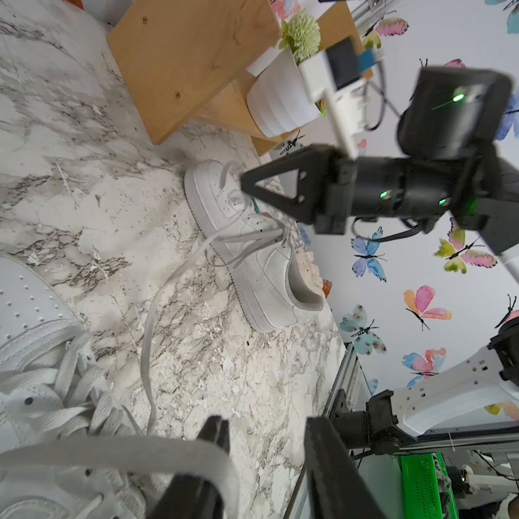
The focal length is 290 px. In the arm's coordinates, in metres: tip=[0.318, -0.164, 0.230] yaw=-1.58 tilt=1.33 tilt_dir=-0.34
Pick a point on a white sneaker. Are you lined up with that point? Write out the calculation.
White sneaker: pixel (252, 247)
Spot straight below the gripper: (64, 466)
Gap right in the image ≈ 0.158 m
Gap up in the image ≈ 0.272 m
Image right, in the arm's axes = (cos(yaw), sin(yaw)) = (cos(-1.58), sin(-1.58)) = (-0.009, -1.000)
Image up, in the arm's axes = (-sin(yaw), cos(yaw)) = (1.000, -0.009)
Move = gap right × image right + gap up × image up = 0.158 × (-0.009, -1.000) + 0.272 × (1.000, -0.009) = (0.271, -0.160) m
New position = tip + move = (0.318, -0.164) + (0.271, -0.160) = (0.589, -0.324) m
Distance to move = √(0.271² + (-0.160)²) = 0.315 m
Lined up (within 0.02 m)? 0.315 ≥ 0.02, so no
